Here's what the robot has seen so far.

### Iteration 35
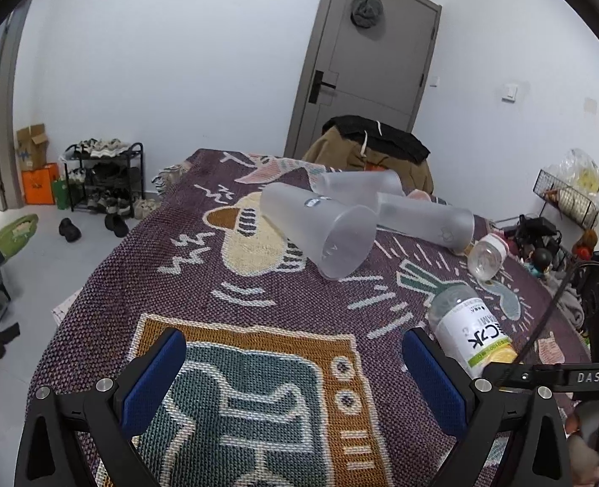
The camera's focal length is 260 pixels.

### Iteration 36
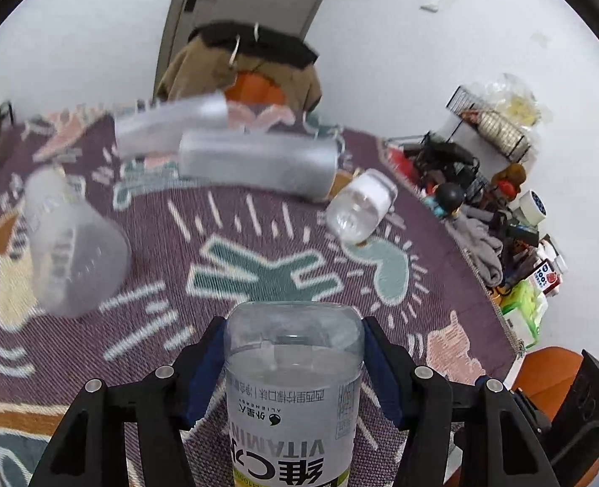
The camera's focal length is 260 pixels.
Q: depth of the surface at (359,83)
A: 1.059 m
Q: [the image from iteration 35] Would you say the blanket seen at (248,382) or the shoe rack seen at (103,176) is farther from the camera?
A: the shoe rack
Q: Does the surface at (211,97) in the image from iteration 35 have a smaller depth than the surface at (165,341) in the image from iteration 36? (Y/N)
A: N
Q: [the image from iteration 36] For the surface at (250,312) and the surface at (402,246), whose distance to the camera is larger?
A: the surface at (402,246)
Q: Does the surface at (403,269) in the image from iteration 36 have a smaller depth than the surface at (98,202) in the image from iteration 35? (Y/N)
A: Y
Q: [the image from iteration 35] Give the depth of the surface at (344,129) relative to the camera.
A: 1.039 m
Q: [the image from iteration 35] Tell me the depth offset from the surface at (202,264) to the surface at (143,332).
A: -0.090 m
